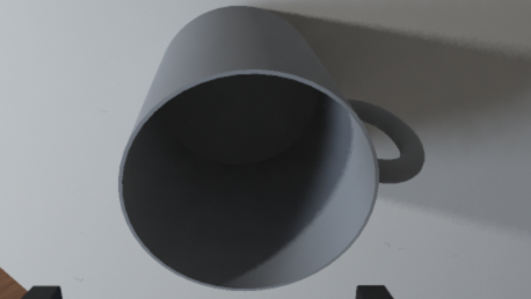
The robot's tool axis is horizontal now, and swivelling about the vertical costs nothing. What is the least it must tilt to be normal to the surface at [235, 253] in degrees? 0
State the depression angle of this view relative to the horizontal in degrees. 62
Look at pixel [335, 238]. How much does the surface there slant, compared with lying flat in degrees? 90
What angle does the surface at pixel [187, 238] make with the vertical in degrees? 0
